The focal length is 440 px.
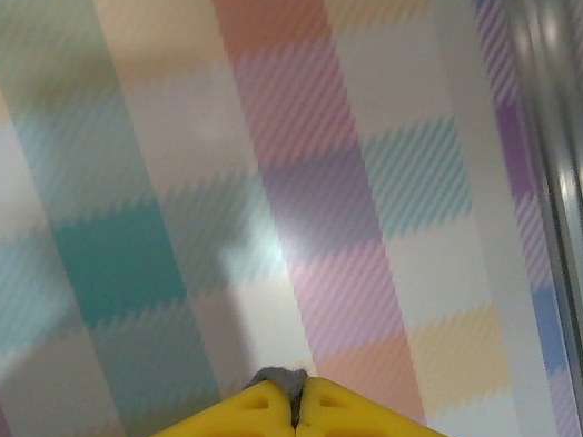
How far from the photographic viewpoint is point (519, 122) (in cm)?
39.3

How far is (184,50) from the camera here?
1.157 ft

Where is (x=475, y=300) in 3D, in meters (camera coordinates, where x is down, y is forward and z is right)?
(0.077, 0.402, 0.171)

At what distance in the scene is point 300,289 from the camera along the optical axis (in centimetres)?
37.9

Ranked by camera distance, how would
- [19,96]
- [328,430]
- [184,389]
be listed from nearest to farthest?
[328,430]
[19,96]
[184,389]

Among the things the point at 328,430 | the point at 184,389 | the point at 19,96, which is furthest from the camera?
the point at 184,389

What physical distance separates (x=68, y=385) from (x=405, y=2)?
16.90 inches

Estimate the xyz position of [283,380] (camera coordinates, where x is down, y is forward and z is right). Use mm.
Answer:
(33, 87, -2)

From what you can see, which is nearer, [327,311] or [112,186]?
[112,186]

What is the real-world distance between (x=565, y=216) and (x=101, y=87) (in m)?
0.405

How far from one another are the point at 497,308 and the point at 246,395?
386 millimetres

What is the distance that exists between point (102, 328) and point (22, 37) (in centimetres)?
23.7

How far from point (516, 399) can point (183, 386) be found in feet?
1.043

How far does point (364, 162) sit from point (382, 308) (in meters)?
0.131

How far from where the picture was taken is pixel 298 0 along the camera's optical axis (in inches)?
14.24

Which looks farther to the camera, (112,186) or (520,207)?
(520,207)

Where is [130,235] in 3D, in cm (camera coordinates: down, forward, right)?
(1.4, 35.7, -13.2)

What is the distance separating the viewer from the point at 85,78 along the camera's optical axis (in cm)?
34.4

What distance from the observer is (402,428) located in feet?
0.226

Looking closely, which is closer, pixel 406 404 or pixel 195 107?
pixel 195 107

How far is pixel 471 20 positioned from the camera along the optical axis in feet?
1.254

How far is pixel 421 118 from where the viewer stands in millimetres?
382

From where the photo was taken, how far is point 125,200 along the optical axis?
35.5 cm
